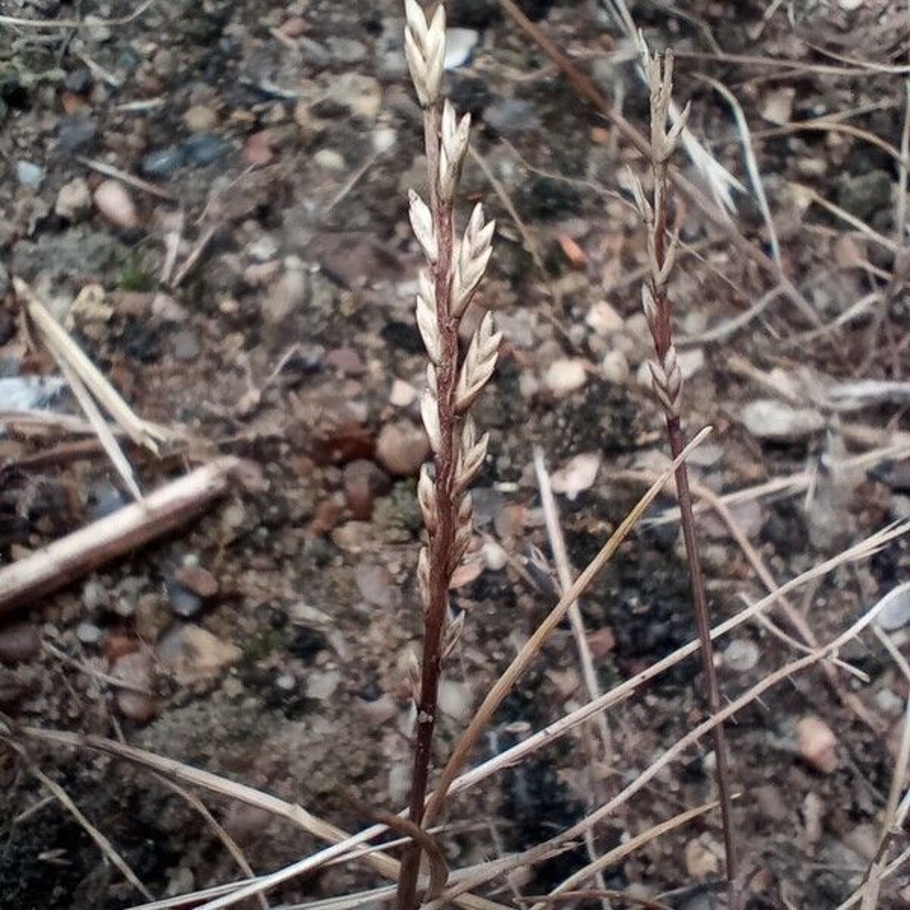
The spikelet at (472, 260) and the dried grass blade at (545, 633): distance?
approx. 2.3 centimetres
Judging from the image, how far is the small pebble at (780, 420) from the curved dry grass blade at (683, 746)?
approx. 3.6 centimetres
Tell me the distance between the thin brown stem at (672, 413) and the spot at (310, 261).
approx. 4.0 centimetres
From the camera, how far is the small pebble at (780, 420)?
approx. 13.4 centimetres
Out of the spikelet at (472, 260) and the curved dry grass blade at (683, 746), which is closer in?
the spikelet
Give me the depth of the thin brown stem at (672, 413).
approx. 10.1 centimetres
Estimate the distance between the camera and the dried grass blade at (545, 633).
approx. 9.3 centimetres
